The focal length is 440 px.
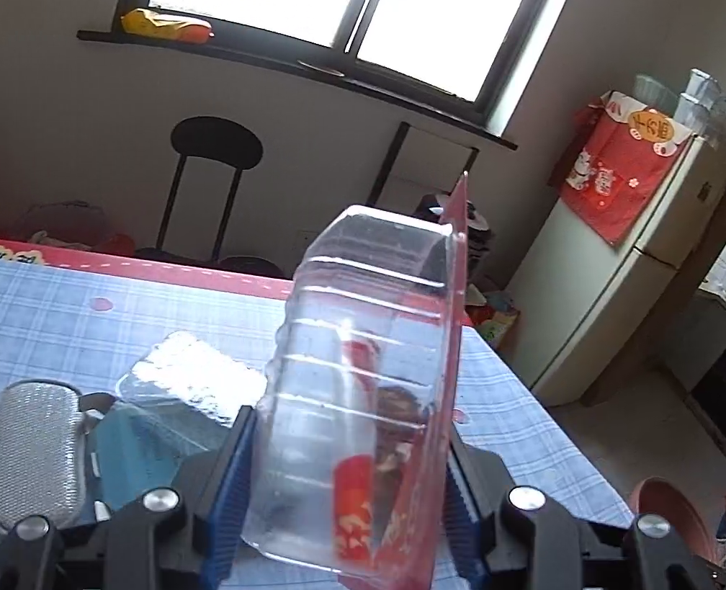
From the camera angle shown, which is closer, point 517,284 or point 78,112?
point 78,112

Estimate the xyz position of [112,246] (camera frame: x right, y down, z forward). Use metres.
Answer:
(-0.700, -0.141, 1.100)

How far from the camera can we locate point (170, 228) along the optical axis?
1319 mm

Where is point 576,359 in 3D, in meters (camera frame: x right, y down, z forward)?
(0.931, 0.274, 1.757)

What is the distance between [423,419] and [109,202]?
1363 mm

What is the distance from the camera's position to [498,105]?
5.486 ft

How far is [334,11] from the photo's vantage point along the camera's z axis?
1245 millimetres

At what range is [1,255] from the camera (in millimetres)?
435

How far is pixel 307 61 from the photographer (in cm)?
128.9

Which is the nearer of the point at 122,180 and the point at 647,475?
the point at 122,180

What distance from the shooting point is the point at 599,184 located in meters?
1.588

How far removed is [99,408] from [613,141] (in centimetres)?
188.4

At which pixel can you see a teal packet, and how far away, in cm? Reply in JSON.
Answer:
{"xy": [141, 450], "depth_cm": 31.1}

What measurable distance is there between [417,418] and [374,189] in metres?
1.532

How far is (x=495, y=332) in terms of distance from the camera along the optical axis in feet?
5.915

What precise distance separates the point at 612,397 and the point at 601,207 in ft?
4.313

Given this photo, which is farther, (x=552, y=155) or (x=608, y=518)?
(x=552, y=155)

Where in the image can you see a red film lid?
(363, 392)

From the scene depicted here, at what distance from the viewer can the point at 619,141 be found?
59.30 inches

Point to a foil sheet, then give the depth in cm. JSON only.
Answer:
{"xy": [197, 374], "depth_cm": 37.4}
